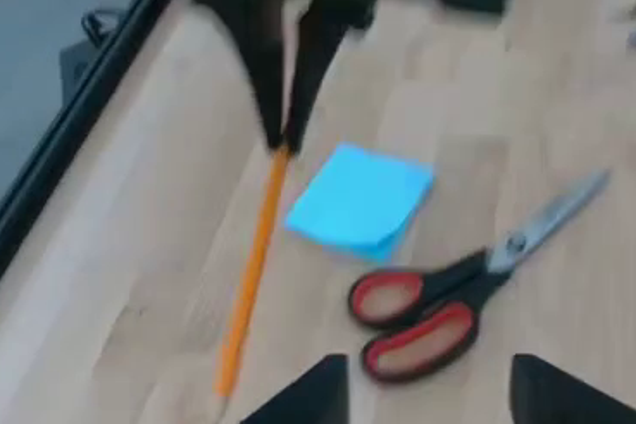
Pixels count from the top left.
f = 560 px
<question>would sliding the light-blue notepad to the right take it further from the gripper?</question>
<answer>no</answer>
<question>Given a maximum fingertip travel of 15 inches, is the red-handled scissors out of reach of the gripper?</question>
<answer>no</answer>
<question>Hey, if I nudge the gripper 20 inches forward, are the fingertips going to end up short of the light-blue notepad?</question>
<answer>no</answer>
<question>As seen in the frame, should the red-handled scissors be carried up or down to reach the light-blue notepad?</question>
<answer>up</answer>
